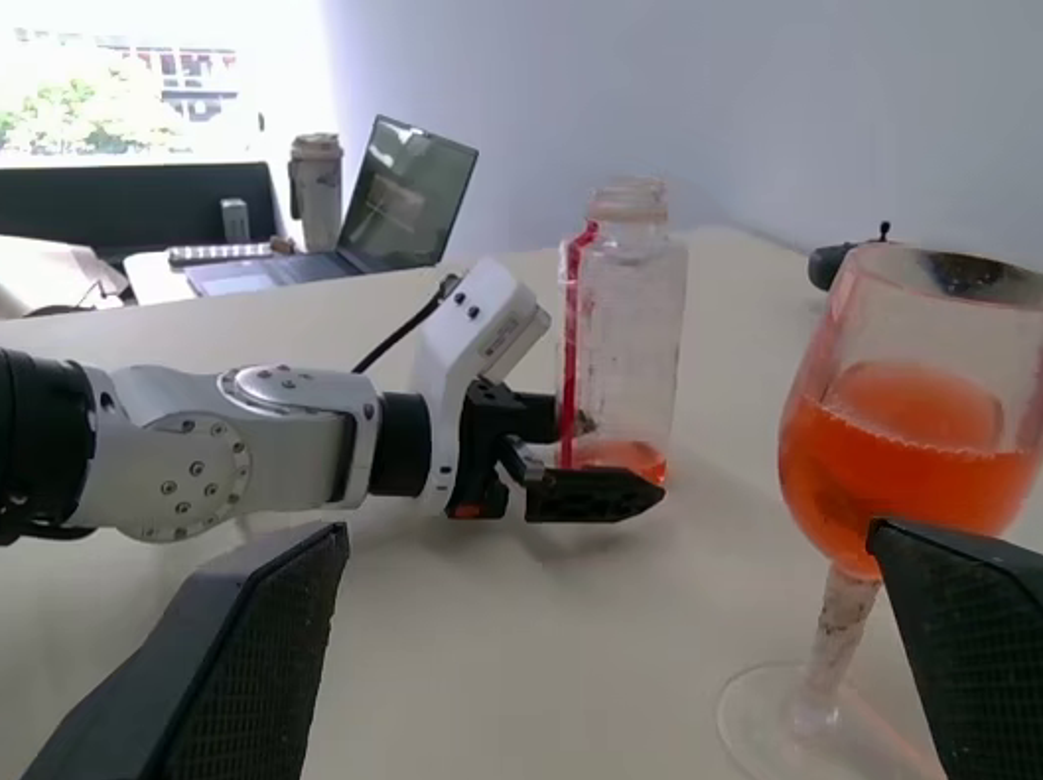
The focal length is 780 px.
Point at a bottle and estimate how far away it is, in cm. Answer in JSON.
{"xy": [624, 266], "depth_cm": 33.3}
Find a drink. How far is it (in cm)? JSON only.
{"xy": [900, 438], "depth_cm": 19.7}
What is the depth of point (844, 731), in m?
0.288
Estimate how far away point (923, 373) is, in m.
0.190
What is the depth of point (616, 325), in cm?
34.6
